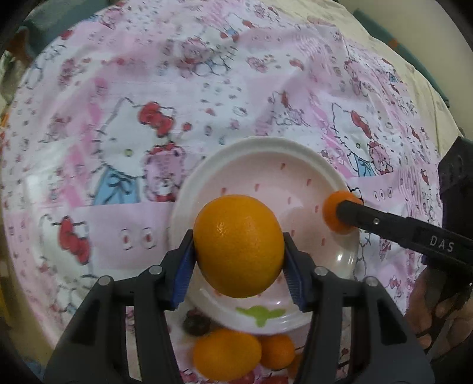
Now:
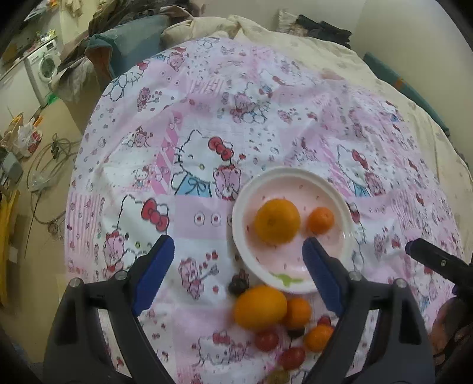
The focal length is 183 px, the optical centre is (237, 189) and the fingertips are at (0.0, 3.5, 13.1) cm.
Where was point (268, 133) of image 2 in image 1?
[231, 87]
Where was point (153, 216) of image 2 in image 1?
[72, 243]
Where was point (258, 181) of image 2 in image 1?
[213, 164]
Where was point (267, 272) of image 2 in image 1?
[233, 309]
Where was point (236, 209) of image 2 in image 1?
[177, 216]
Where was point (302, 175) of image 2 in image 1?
[283, 149]
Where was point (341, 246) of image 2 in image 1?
[338, 251]
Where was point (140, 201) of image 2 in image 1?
[56, 222]
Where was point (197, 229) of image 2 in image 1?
[124, 255]
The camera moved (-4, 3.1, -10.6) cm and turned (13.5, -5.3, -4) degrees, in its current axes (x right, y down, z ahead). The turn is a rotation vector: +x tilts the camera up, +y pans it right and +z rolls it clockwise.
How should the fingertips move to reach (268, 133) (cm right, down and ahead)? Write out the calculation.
In image 1: (231, 87)
Lens distortion: too large to triangulate
Depth ≈ 34.6 cm
Right of the camera ≈ 6.1 cm
Down from the camera ≈ -11.2 cm
Offset = (right, down, depth) − fingertips = (6.1, -11.2, 34.6) − (0.0, 3.5, 13.1) = (6.1, -14.7, 21.5) cm
Would closing now pinch that exact spot? no
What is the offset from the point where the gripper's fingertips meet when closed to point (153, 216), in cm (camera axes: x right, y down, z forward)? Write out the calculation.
In image 1: (72, 243)
Lens distortion: too large to triangulate
Depth ≈ 22.0 cm
Right of the camera ≈ -11.0 cm
Down from the camera ≈ 3.6 cm
Offset = (right, down, depth) − fingertips = (-11.0, 3.6, 22.0) − (0.0, 3.5, 13.1) = (-11.0, 0.1, 8.9) cm
Would closing now pinch that exact spot? no
